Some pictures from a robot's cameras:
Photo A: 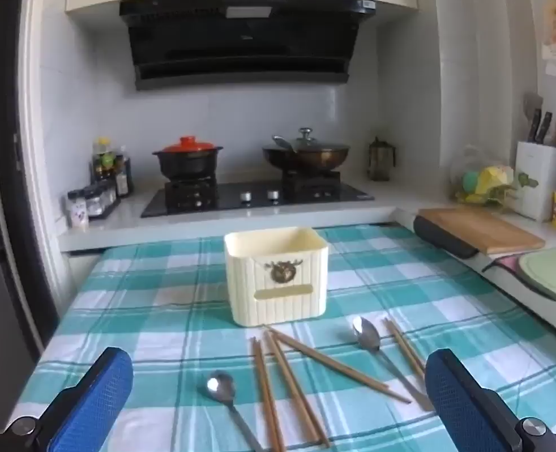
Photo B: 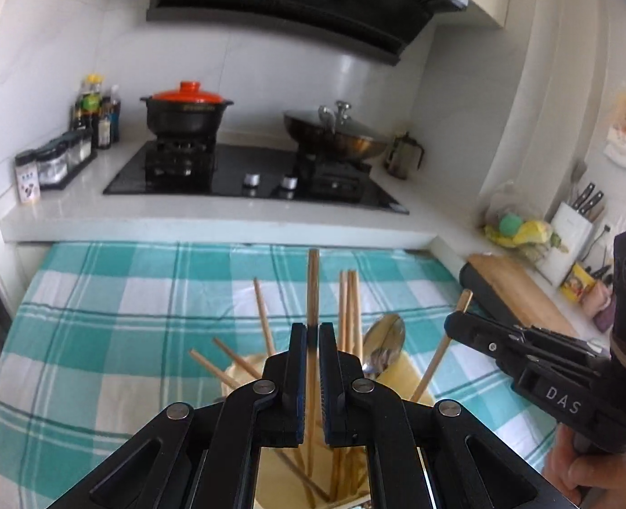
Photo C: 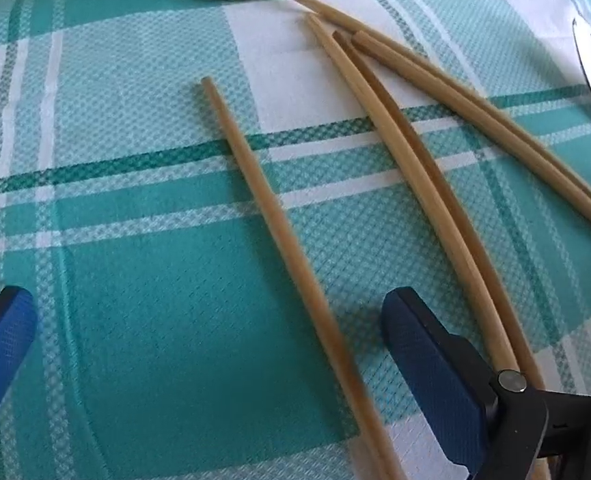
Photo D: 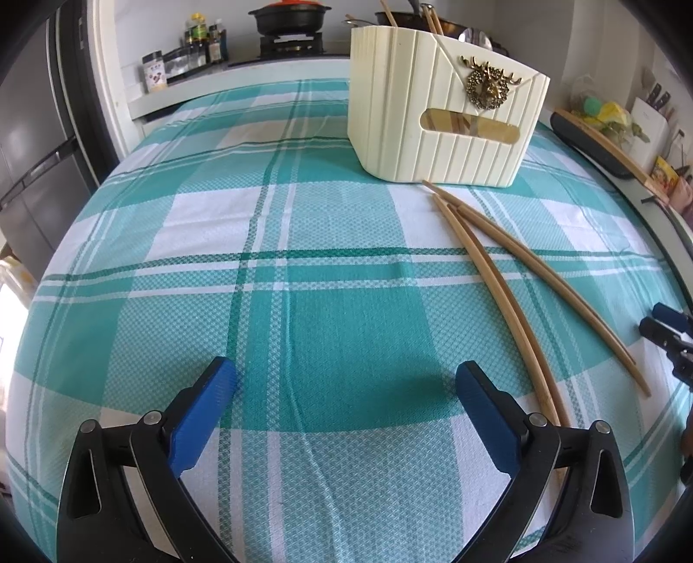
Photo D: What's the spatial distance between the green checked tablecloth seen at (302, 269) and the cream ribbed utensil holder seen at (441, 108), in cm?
Estimated: 14.8cm.
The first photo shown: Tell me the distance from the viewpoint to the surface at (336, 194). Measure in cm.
121.6cm, roughly.
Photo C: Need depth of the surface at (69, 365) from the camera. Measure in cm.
Close to 10.2cm.
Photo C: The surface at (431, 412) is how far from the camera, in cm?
I'd say 9.0cm.
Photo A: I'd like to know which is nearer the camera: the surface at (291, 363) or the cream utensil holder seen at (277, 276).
The surface at (291, 363), I think.
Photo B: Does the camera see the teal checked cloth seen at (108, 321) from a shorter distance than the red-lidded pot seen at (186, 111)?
Yes
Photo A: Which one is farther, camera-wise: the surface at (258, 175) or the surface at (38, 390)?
I think the surface at (258, 175).
